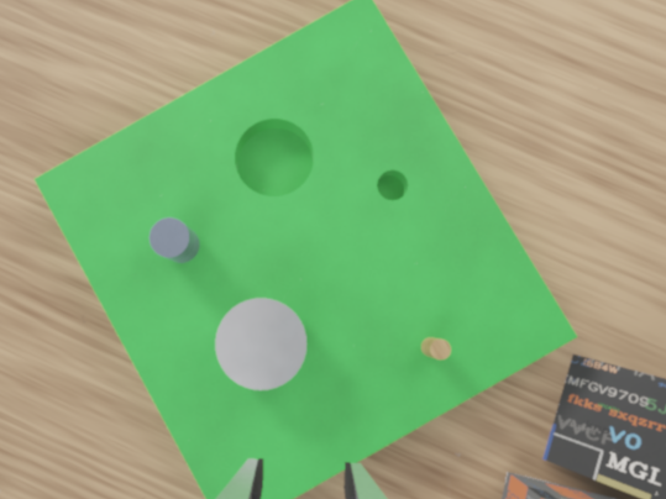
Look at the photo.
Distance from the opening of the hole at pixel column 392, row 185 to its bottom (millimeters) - 8mm
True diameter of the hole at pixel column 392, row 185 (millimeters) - 14mm
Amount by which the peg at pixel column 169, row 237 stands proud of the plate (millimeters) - 19mm
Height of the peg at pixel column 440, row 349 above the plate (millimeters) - 14mm
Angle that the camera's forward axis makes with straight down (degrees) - 9°
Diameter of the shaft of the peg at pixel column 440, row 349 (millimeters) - 8mm
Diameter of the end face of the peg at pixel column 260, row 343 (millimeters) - 36mm
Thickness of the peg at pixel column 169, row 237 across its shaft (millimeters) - 16mm
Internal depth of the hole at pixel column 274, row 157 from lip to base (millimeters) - 10mm
